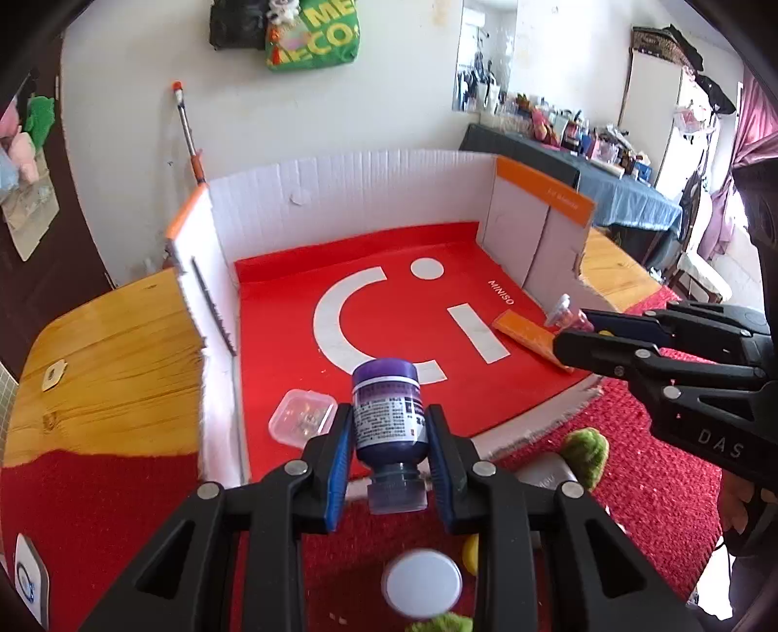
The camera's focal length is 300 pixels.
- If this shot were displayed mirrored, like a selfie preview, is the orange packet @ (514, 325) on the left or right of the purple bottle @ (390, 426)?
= left
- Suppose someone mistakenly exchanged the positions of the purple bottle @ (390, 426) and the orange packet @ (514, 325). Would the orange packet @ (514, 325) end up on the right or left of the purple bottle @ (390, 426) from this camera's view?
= left
